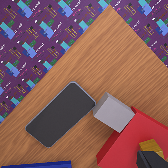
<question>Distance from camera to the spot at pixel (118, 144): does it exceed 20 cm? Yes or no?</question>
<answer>yes</answer>
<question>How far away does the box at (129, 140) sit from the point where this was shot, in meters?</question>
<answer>around 0.329 m</answer>
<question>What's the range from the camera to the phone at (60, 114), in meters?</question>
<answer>around 0.338 m</answer>
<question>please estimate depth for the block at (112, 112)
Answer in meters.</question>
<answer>around 0.313 m</answer>
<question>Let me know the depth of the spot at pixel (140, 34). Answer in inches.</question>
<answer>around 43.4 in</answer>
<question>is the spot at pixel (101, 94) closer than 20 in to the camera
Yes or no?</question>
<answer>yes</answer>
